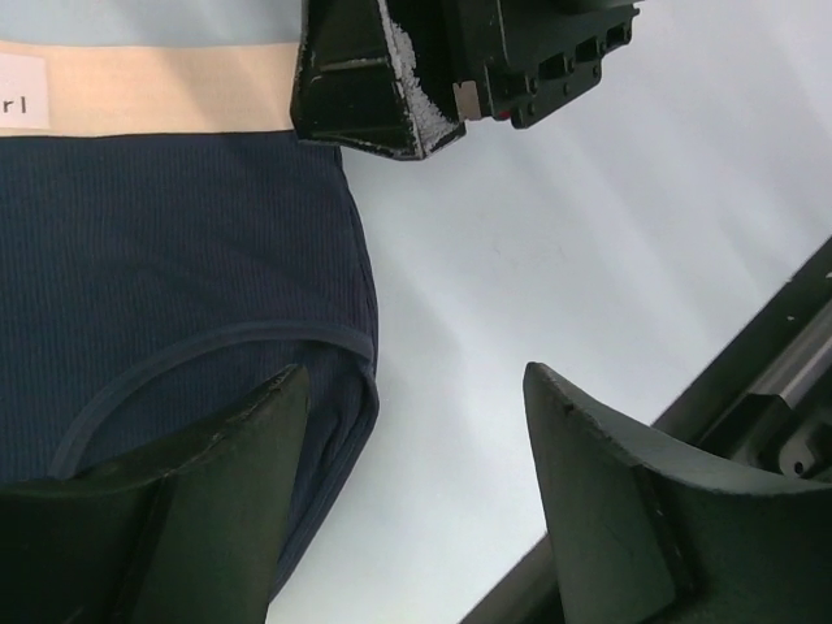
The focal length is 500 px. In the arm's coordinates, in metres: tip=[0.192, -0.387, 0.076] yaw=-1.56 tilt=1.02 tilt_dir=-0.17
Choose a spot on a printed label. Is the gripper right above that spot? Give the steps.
Printed label: pixel (24, 91)
Spot straight below the gripper: (377, 369)
Error right in the picture ≈ -0.128 m
Error up in the picture ≈ 0.098 m
Picture right, in the arm's axes = (cos(yaw), sin(yaw)) = (cos(-1.56), sin(-1.56)) = (0.011, -1.000)
Picture up, in the arm's axes = (-sin(yaw), cos(yaw)) = (1.000, 0.011)
Move = error right * picture right + error up * picture up = -0.128 * (0.011, -1.000) + 0.098 * (1.000, 0.011) = (0.097, 0.129) m
New position = tip + move = (0.192, -0.387) + (0.097, 0.129) = (0.289, -0.258) m
Distance to move = sqrt(0.097^2 + 0.129^2) = 0.161 m
Lined up (within 0.02 m)? 0.161 >= 0.02, so no
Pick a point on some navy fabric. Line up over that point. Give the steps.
Navy fabric: pixel (177, 267)
Spot straight below the gripper: (377, 369)
Error right in the picture ≈ -0.076 m
Error up in the picture ≈ 0.038 m
Picture right, in the arm's axes = (cos(yaw), sin(yaw)) = (cos(-1.56), sin(-1.56)) = (0.011, -1.000)
Picture up, in the arm's axes = (-sin(yaw), cos(yaw)) = (1.000, 0.011)
Move = error right * picture right + error up * picture up = -0.076 * (0.011, -1.000) + 0.038 * (1.000, 0.011) = (0.037, 0.076) m
New position = tip + move = (0.192, -0.387) + (0.037, 0.076) = (0.229, -0.311) m
Distance to move = sqrt(0.037^2 + 0.076^2) = 0.085 m
Lined up to begin with (within 0.02 m)? 0.085 >= 0.02, so no
